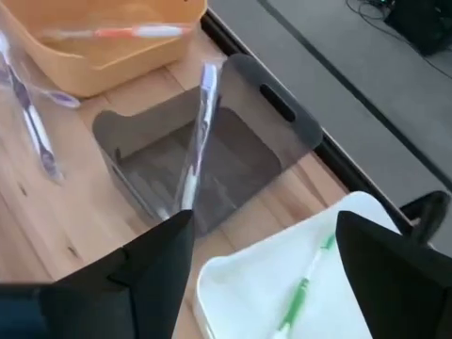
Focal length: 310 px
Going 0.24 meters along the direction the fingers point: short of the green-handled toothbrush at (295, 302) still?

no

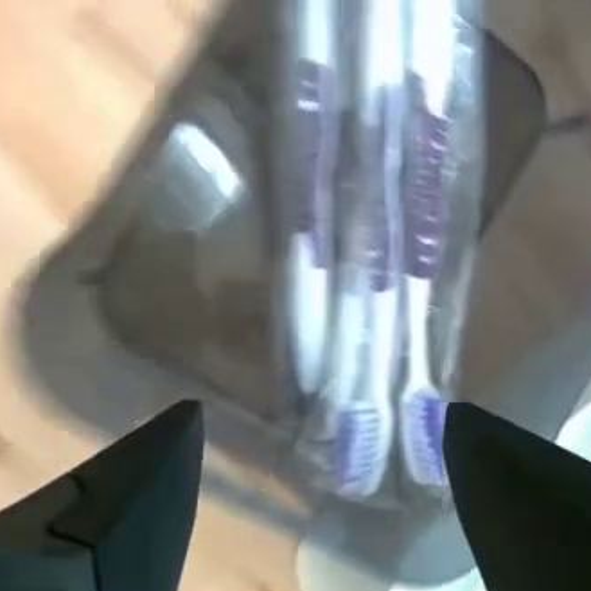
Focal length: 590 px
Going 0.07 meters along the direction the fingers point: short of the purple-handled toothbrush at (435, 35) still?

yes

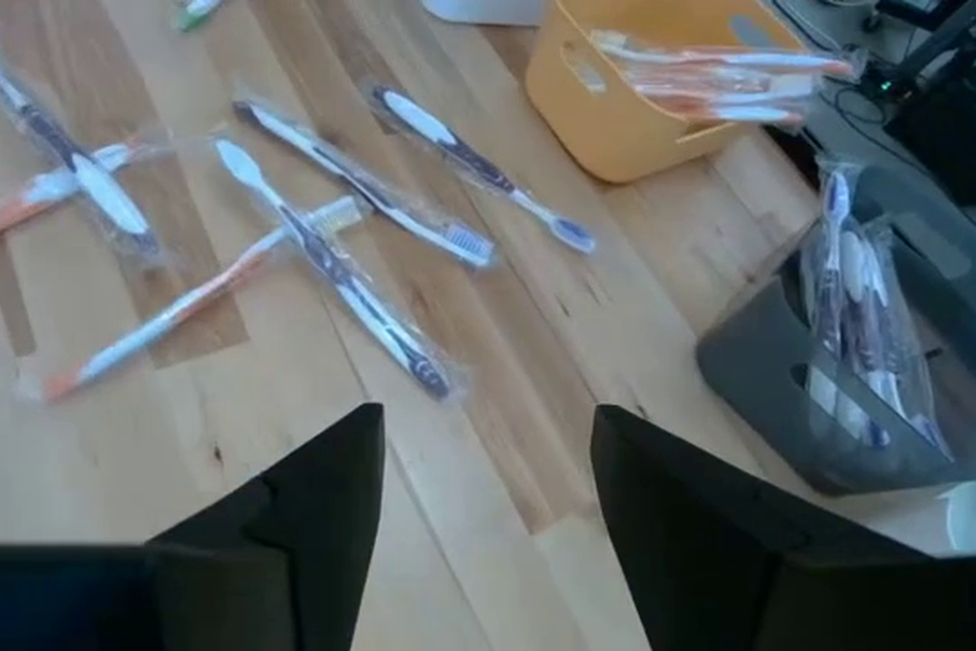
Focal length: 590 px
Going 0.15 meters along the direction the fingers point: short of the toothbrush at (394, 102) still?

yes

